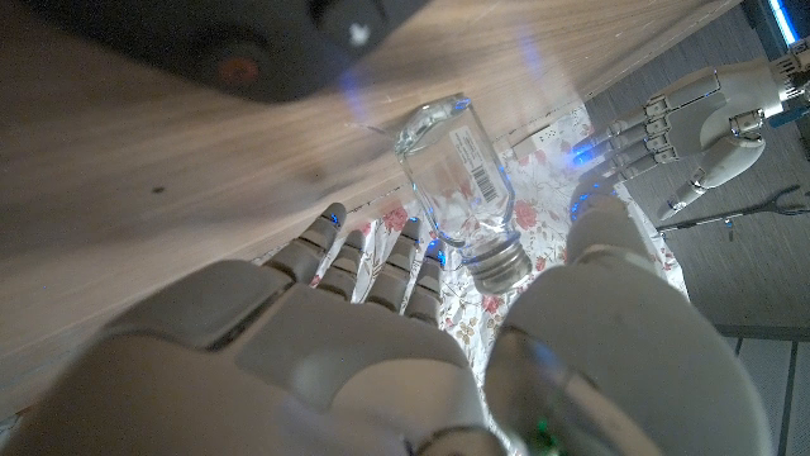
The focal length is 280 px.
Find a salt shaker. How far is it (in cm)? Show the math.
Pixel: (458, 177)
Opposite edges: (428, 218), (507, 179)
Span in pixels = √((507 − 428)² + (218 − 179)²) = 88 px
True span ≈ 4.6 cm
Distance from the camera = focal length × true span ÷ span in pixels = 280 × 4.6 ÷ 88 = 14.6 cm
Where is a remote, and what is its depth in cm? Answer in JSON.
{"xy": [291, 37], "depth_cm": 6.1}
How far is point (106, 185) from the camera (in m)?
0.07
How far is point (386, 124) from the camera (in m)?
0.14
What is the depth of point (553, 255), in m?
0.77
